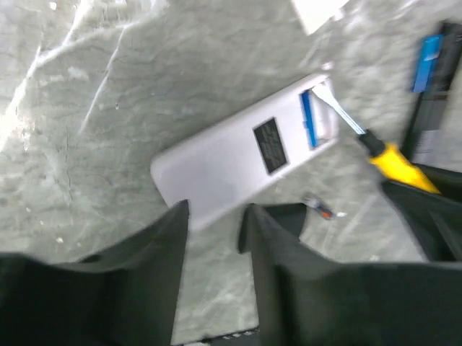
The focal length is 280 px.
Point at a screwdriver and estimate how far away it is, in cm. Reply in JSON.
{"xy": [385, 156], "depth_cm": 19.5}
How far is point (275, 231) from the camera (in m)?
0.102
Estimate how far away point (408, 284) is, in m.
0.032
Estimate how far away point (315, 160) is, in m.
0.229
